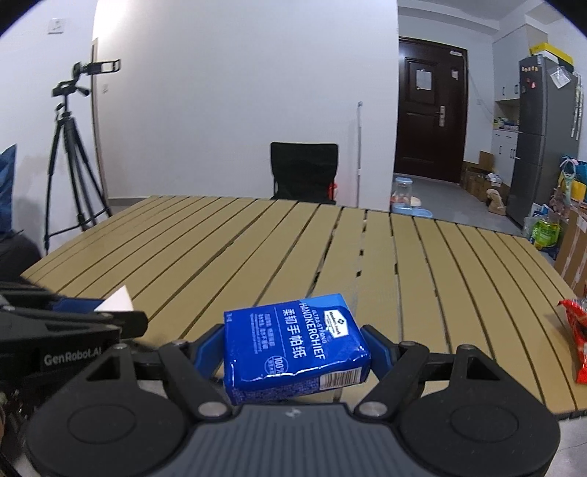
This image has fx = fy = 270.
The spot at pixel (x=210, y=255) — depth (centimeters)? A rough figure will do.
46 centimeters
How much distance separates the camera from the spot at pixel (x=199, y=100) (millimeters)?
1753 millimeters
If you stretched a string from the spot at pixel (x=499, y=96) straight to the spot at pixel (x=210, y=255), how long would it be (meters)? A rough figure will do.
4.37 meters
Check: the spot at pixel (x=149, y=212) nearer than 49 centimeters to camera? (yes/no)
no
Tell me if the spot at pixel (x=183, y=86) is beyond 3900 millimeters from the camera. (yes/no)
no
